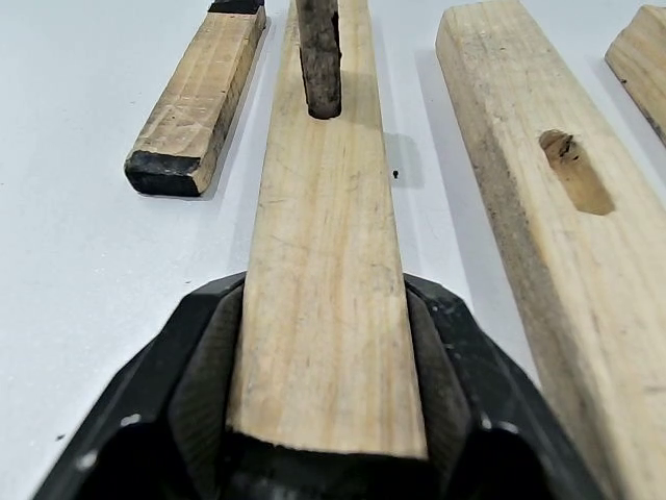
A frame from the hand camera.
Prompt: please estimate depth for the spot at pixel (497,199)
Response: 104 mm

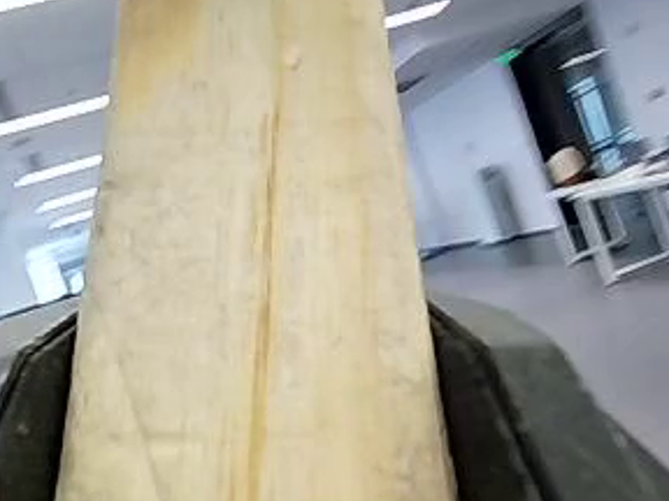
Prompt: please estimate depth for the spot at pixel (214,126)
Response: 89 mm

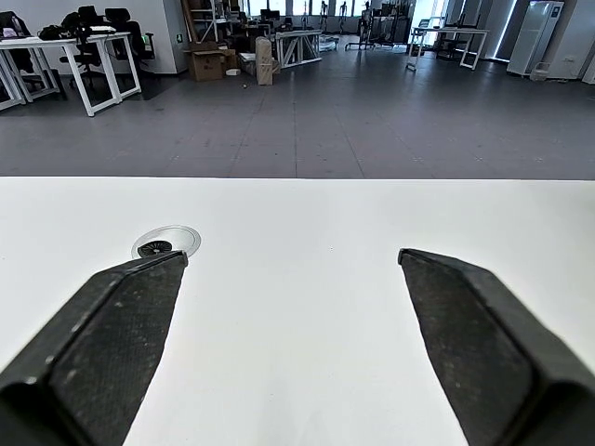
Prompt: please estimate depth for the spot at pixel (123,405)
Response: 64 mm

